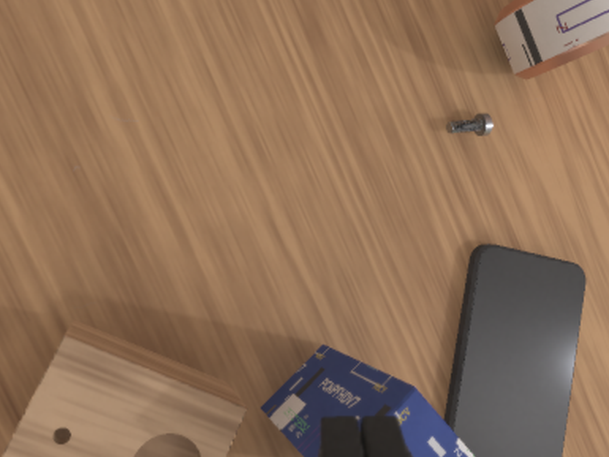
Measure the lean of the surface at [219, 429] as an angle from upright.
90°

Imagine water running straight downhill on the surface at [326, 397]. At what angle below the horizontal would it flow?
90°

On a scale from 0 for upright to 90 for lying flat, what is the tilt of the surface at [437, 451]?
90°

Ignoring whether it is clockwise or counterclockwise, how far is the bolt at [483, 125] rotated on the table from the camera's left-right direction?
8°

